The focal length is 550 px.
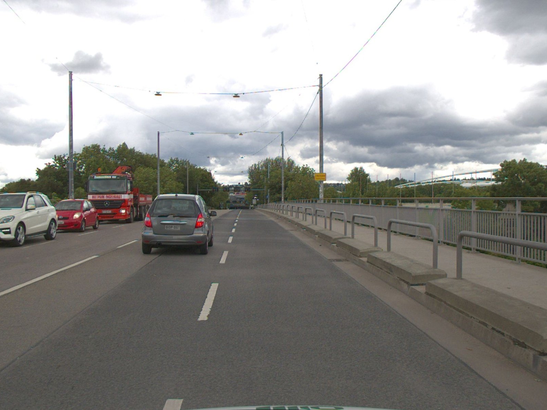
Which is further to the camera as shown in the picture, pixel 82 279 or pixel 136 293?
pixel 82 279

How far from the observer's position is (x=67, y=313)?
7.38m

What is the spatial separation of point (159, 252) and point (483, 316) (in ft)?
30.8

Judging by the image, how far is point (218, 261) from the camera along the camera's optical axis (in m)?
13.6

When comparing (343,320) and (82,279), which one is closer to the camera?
(343,320)

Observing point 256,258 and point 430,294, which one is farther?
point 256,258

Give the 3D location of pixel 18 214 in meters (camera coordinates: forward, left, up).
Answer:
(18.13, 8.39, -0.30)

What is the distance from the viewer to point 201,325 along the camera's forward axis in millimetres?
6843

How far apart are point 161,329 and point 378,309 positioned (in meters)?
3.17

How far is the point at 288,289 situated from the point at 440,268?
3.43 metres

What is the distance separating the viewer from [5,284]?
1003cm

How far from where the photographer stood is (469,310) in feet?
22.5

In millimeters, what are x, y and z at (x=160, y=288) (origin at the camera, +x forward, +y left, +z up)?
(9581, 1962, -1375)

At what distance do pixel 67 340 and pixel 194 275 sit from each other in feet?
16.7

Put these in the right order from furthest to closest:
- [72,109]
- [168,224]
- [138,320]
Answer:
[72,109]
[168,224]
[138,320]

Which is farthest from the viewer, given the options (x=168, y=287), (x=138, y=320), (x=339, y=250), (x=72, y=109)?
(x=72, y=109)

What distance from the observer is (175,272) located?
38.1 feet

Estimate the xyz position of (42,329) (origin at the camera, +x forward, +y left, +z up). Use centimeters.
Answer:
(646, 270, -139)

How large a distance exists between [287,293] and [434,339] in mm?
3348

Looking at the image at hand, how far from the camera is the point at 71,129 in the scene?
43131 mm

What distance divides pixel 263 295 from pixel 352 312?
5.99ft

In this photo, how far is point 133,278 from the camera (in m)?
10.7

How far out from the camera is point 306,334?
6519 millimetres
